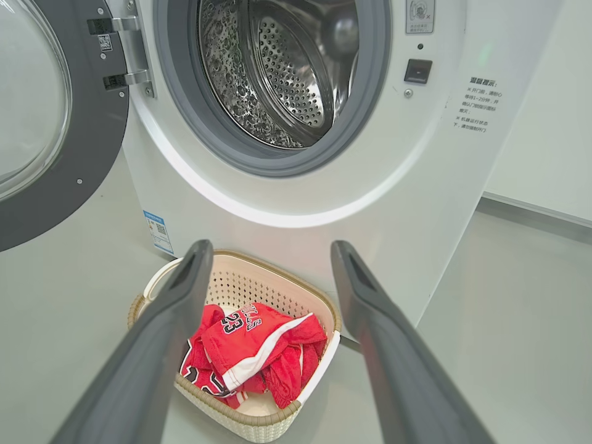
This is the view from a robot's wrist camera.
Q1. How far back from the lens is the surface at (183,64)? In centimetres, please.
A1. 42.9

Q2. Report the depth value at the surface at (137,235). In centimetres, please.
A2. 75.6

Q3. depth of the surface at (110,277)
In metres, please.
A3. 0.637

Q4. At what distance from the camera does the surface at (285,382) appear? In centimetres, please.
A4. 40.7

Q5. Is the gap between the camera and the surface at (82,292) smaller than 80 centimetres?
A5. Yes

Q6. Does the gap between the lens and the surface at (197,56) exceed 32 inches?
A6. No

